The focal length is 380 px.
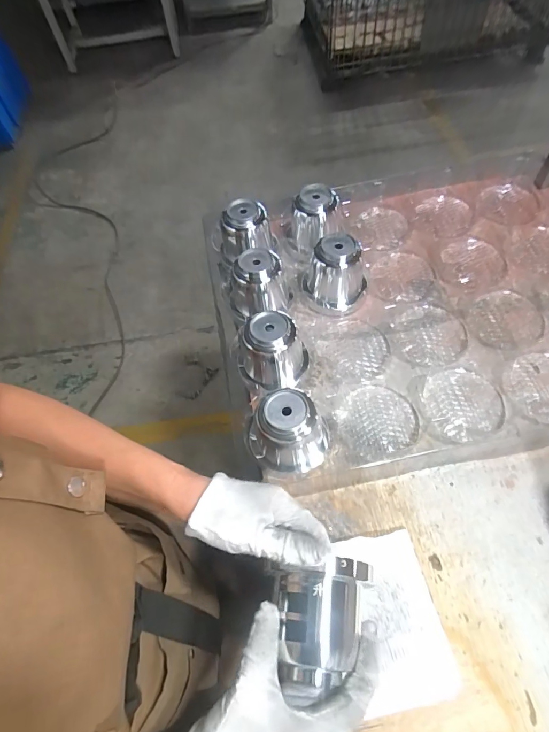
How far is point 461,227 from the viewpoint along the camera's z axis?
61.7 centimetres

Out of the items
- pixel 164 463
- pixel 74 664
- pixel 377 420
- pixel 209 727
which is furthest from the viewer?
pixel 377 420

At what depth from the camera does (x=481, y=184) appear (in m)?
0.665

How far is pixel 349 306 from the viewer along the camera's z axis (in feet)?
1.788

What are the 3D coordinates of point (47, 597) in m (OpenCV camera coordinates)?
(-0.123, 0.126, 0.198)

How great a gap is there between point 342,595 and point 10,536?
22.3 centimetres

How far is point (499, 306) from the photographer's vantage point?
536mm

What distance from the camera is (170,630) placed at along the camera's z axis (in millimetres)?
335

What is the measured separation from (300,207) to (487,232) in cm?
29.7

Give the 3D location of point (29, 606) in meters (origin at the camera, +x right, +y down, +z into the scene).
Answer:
(-0.126, 0.124, 0.189)

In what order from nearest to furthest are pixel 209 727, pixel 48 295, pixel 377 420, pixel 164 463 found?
pixel 209 727 → pixel 164 463 → pixel 377 420 → pixel 48 295

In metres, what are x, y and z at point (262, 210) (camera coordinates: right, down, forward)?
(-0.017, -0.222, 0.581)

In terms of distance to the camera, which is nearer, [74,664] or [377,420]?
[74,664]

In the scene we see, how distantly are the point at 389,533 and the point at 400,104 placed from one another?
2450mm

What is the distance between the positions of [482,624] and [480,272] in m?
0.451

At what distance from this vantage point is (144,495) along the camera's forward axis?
0.308 meters

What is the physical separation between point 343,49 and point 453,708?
2.768m

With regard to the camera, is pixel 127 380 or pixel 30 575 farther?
pixel 127 380

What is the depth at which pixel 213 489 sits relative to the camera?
292 mm

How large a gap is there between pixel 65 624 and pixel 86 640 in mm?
16

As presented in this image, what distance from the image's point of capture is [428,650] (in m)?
0.329

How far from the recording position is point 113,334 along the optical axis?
1.531 meters

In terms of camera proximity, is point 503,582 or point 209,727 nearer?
point 209,727
